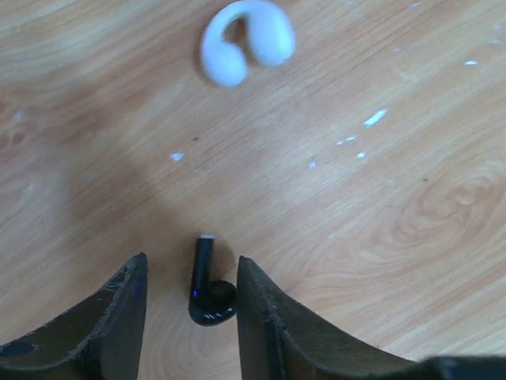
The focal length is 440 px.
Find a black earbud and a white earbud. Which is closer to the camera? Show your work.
Black earbud: pixel (212, 292), depth ≈ 15.5 cm
White earbud: pixel (271, 38), depth ≈ 12.7 cm
Compare the depths: 12.7 < 15.5
Closer: white earbud
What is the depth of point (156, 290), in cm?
15.6
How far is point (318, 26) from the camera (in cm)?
13.9
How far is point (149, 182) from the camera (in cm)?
14.5
